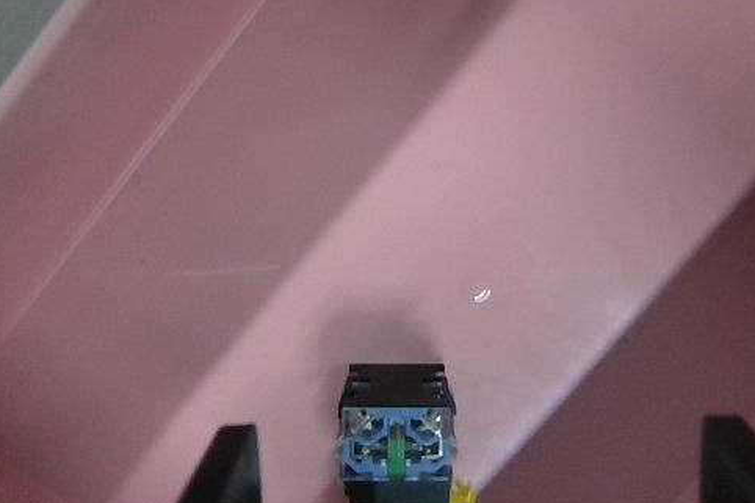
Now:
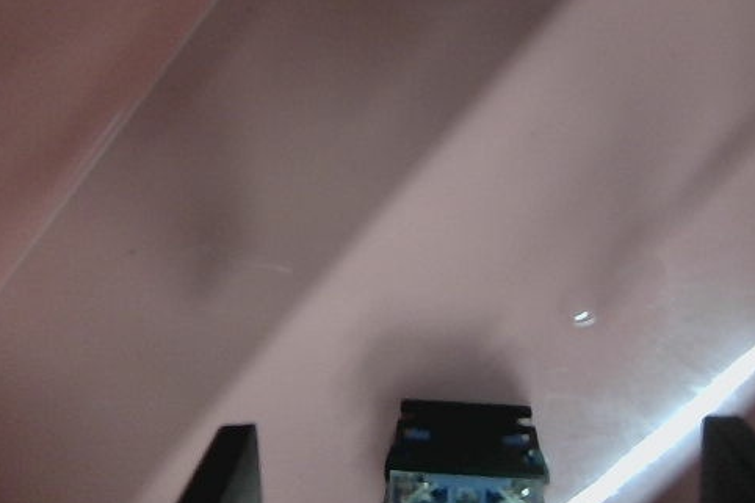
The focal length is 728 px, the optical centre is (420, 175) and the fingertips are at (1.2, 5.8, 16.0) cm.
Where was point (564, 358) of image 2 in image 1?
[467, 327]
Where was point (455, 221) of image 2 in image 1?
[384, 229]
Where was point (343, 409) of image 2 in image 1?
[306, 370]
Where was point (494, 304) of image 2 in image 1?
[415, 288]
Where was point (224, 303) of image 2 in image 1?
[214, 297]
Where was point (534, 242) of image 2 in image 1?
[442, 243]
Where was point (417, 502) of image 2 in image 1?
[362, 430]
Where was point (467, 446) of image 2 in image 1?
[397, 390]
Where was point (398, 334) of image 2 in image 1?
[346, 313]
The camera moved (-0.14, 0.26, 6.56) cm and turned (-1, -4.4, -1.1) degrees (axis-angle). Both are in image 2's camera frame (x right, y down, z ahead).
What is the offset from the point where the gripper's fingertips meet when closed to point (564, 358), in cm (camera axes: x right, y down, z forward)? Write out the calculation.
In image 1: (467, 327)
Lens distortion: small
Without the rotation = (467, 327) rotated by (1, 4.4, 1.1) degrees = (520, 316)
Disparity in x = 520 − 564 = -44 px
Pixels from centre = 520 − 420 = 100 px
Depth = (focal length × move right − pixels from centre × move ahead) ÷ disparity = (728 × (-0.14) − 100 × 6.56) ÷ (-44) = (-101.92 − 656) ÷ (-44) = -757.92 ÷ (-44) = 17.2 cm
Right of the camera = (x − centre x) × depth ÷ focal length = (564 − 420) × 17.2 ÷ 728 = 3.4 cm
Down from the camera = (y − centre y) × depth ÷ focal length = (358 − 175) × 17.2 ÷ 728 = 4.3 cm
From the fingertips = (right, down, depth) − fingertips = (3.4, 4.3, 17.2) − (1.2, 5.8, 16.0) = (2.2, -1.5, 1.2) cm
Between the fingers? maybe
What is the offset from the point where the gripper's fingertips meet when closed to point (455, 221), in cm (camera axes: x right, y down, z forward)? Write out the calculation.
In image 1: (384, 229)
Lens distortion: small, but there's too little parallax to triangulate reliably
Estimated depth ≈ 17.1 cm
Right of the camera = (x − centre x) × depth ÷ focal length = (455 − 420) × 17.1 ÷ 728 = 0.8 cm
Down from the camera = (y − centre y) × depth ÷ focal length = (221 − 175) × 17.1 ÷ 728 = 1.1 cm
From the fingertips = (right, down, depth) − fingertips = (0.8, 1.1, 17.1) − (1.2, 5.8, 16.0) = (-0.4, -4.7, 1.1) cm
Between the fingers? no
